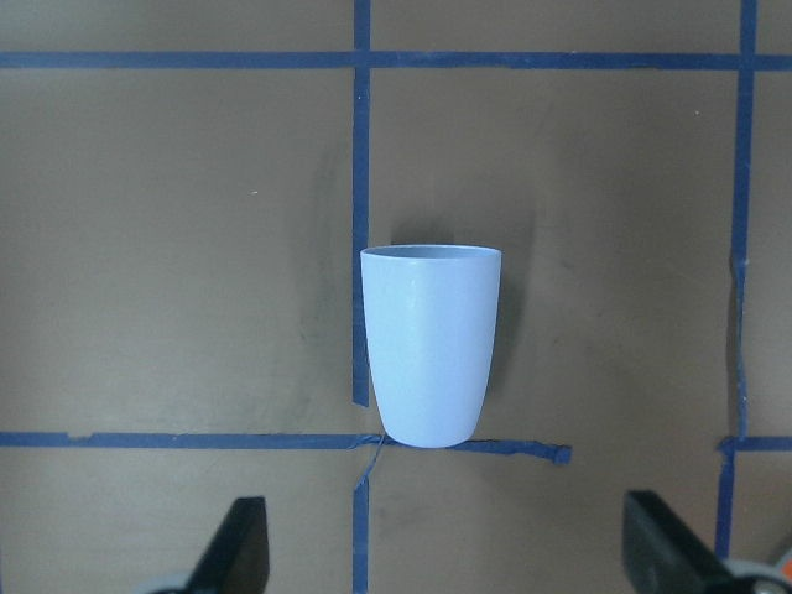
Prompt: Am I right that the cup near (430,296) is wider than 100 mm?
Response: no

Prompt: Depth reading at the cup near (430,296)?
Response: 288 mm

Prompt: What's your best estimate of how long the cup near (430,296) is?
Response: 116 mm

